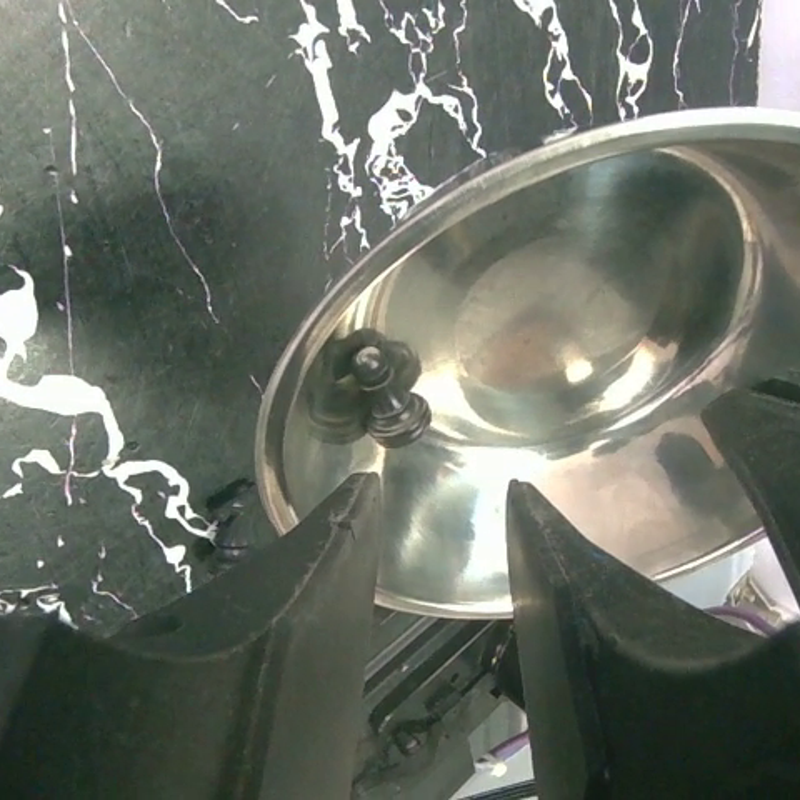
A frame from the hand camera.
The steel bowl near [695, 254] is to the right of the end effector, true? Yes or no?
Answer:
yes
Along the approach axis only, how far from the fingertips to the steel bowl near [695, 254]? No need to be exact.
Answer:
0.05m in the pointing direction.
